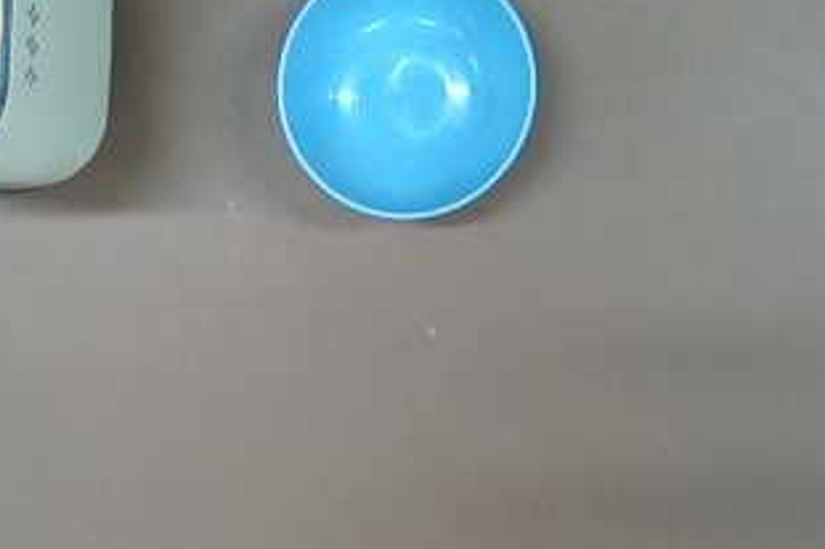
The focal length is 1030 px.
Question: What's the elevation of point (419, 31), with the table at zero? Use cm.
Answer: Its height is 2.3cm.

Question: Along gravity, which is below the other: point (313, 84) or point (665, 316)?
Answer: Point (665, 316) is lower.

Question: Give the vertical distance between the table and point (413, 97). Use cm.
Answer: It's 1.7cm up.

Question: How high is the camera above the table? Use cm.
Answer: The camera is at 60.8cm.

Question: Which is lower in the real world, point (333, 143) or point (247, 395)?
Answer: Point (247, 395) is lower.

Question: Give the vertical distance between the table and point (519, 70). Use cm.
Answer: Its height is 4.2cm.

